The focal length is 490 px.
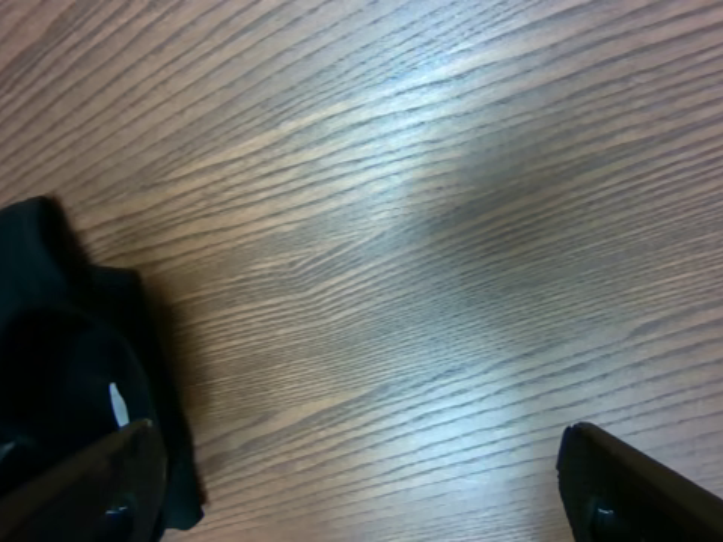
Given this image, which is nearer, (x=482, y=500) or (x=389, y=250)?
(x=389, y=250)

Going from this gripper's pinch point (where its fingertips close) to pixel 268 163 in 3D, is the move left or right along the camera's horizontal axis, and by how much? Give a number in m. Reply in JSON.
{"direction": "left", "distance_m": 0.051}

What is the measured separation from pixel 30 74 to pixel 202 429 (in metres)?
0.249

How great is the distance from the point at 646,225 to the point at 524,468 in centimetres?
16.1

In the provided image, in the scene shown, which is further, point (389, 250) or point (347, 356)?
point (347, 356)

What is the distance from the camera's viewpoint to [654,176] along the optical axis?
235 millimetres

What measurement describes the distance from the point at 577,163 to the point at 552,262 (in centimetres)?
5.2

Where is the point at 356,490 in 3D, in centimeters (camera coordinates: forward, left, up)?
(33.1, 0.4, -14.9)

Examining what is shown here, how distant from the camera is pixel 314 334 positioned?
0.300 meters

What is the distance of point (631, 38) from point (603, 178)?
0.208ft

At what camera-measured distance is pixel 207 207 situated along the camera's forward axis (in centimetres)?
28.8

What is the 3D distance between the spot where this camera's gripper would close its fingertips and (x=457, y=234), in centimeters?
18.5

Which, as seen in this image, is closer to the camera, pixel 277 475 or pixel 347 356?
pixel 347 356

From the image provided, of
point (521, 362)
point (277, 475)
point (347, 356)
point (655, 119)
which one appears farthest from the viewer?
point (277, 475)

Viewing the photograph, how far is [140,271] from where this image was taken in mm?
311

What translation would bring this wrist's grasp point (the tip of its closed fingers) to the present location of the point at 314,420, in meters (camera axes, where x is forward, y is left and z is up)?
(0.225, 0.031, -0.064)

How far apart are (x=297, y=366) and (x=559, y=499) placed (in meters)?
0.182

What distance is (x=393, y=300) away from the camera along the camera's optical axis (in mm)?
283

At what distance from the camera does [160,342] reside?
12.82 inches

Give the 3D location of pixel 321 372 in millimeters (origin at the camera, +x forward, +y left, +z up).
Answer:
(308, 25, -64)

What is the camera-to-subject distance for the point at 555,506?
11.97 inches

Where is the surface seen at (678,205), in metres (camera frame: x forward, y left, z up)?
(0.237, -0.155, 0.032)

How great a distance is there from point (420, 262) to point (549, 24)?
0.430ft

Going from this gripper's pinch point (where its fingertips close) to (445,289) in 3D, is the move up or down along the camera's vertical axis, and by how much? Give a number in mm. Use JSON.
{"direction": "up", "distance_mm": 24}

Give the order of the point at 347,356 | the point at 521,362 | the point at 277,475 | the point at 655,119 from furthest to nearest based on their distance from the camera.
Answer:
the point at 277,475 > the point at 347,356 > the point at 521,362 > the point at 655,119

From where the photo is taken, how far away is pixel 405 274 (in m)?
0.276

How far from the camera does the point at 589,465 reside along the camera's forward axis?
8.3cm
